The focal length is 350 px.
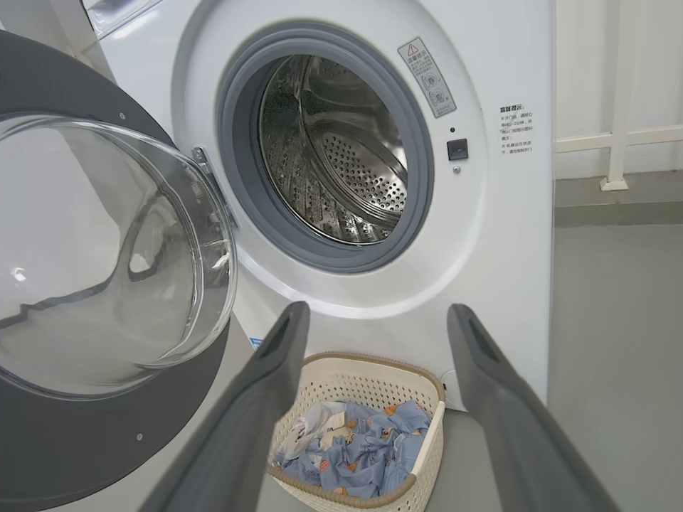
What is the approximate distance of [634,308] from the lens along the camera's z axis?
68.3cm

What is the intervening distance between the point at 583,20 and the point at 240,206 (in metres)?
1.039

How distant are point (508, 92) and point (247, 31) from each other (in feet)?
0.999

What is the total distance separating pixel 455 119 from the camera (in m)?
0.355

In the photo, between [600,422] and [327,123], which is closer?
[600,422]

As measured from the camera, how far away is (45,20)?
147.2 cm

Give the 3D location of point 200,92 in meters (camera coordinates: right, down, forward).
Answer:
(-0.195, -0.226, 0.491)

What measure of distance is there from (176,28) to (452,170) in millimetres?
383

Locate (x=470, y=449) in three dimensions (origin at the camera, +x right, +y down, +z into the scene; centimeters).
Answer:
(20.1, 30.3, 53.1)

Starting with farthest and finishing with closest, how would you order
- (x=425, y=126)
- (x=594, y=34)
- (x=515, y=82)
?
(x=594, y=34) → (x=425, y=126) → (x=515, y=82)

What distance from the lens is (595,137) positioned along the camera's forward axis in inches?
37.40

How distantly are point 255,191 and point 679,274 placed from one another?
3.047 ft

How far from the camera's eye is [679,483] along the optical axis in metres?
0.402

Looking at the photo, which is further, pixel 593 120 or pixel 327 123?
pixel 593 120

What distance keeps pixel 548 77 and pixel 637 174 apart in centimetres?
109.5

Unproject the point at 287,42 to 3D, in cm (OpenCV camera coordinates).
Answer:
(-6.1, -24.0, 39.2)

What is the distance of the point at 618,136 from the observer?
3.037 feet

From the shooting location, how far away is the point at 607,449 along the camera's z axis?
1.532ft

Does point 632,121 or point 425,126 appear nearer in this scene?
point 425,126

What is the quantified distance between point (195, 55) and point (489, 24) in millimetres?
368

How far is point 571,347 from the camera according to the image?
2.100 feet

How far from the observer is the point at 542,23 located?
0.268 meters

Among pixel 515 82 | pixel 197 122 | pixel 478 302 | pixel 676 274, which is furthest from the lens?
pixel 676 274
